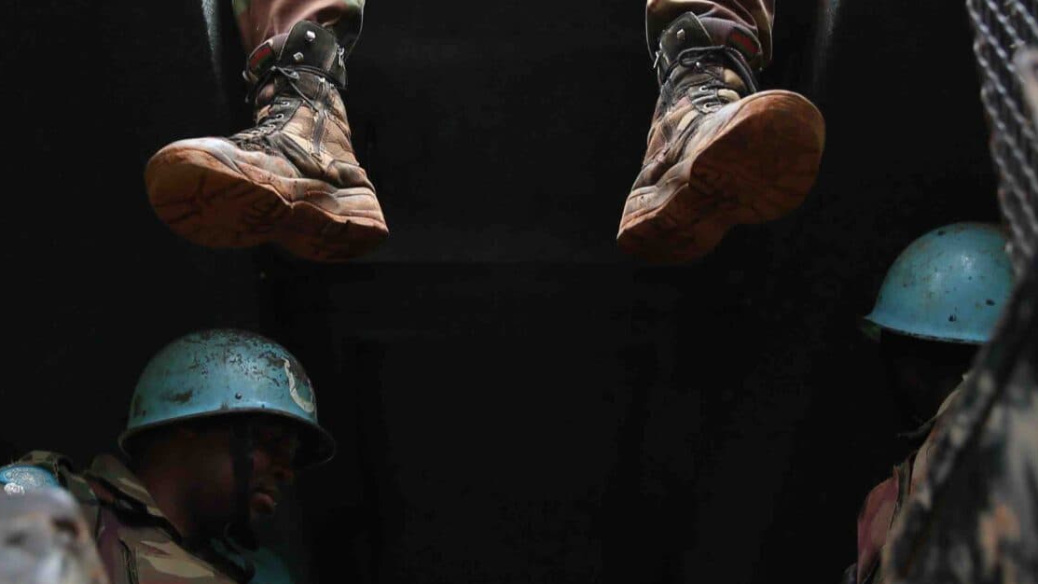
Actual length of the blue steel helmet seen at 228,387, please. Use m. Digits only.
0.27
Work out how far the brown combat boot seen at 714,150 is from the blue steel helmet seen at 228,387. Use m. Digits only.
1.05
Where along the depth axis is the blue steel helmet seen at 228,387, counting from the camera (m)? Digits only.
3.16
